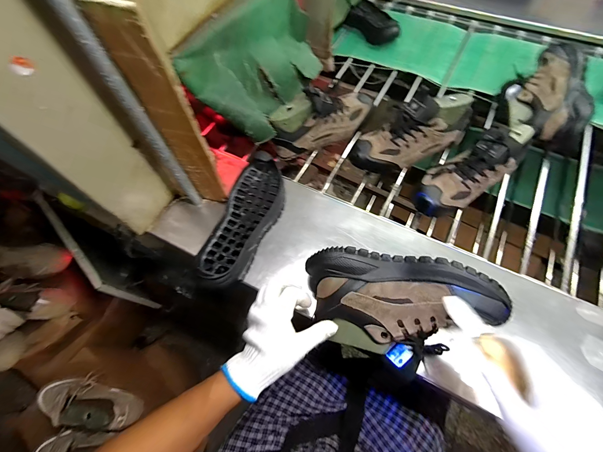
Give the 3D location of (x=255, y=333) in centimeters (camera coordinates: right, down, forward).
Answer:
(-6.6, 15.3, 40.1)

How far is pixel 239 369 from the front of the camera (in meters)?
0.386

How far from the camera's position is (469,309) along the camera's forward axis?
0.363m

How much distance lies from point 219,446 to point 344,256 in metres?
0.400

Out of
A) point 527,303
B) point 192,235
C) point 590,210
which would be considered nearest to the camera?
point 527,303

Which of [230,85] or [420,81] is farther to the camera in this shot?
[420,81]

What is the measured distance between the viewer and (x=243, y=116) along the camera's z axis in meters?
0.583

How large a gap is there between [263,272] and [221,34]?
1.494 ft

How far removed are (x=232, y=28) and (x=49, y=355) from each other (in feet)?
3.442

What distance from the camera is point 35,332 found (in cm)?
76.0

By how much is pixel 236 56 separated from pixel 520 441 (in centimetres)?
71.7

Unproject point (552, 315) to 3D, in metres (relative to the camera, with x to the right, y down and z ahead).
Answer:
(0.408, 0.146, 0.457)

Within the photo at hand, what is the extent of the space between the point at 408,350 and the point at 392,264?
125 millimetres

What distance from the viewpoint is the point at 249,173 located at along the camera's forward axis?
597 mm

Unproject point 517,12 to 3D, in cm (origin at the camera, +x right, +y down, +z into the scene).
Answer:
(74.9, -74.2, 97.6)

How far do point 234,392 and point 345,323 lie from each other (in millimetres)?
179

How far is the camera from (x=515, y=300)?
475mm

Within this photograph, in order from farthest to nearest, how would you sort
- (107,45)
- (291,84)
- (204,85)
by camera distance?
(291,84) → (204,85) → (107,45)

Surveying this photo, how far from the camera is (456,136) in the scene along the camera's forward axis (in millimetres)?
626

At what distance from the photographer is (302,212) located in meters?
0.574

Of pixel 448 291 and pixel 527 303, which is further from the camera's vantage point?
pixel 527 303

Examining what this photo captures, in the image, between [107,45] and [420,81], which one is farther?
[420,81]

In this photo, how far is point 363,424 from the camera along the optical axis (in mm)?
517
